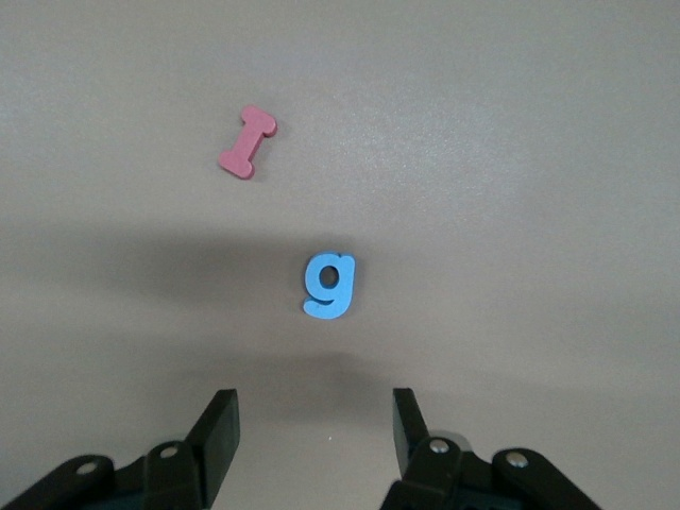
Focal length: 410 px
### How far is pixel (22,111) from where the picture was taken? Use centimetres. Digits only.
19.0

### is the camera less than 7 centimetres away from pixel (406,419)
no

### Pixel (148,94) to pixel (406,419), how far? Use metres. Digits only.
0.181

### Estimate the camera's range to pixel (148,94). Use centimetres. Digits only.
19.2

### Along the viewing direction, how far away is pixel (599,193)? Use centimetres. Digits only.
20.6

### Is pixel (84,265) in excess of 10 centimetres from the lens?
yes

